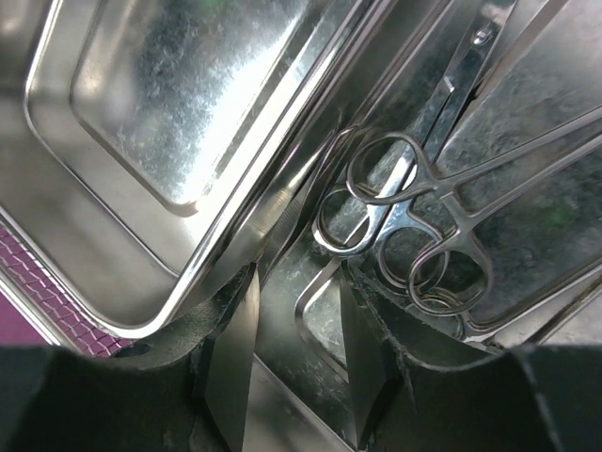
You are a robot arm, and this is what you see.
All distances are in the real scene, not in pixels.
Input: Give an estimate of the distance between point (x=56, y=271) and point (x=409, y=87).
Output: About 14.9 cm, straight-line.
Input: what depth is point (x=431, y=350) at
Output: Approximately 7.3 cm.
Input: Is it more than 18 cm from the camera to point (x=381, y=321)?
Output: no
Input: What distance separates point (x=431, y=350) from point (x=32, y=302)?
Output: Estimated: 14.3 cm.
